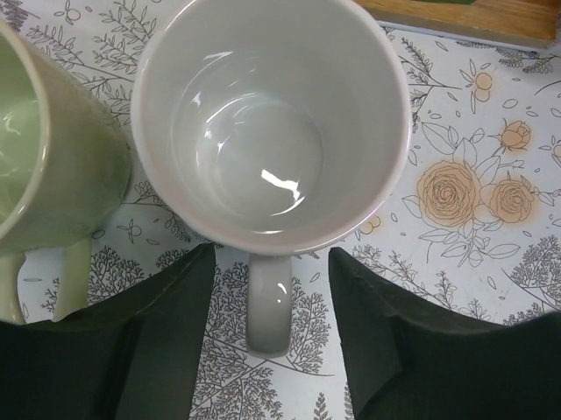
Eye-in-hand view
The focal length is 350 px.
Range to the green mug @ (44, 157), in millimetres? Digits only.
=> 100
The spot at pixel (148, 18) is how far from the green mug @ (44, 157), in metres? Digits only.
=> 0.128
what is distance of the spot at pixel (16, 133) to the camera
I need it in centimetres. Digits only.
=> 18.2
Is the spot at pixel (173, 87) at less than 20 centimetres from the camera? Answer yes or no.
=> Yes
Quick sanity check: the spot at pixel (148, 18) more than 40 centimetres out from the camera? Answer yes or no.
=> No
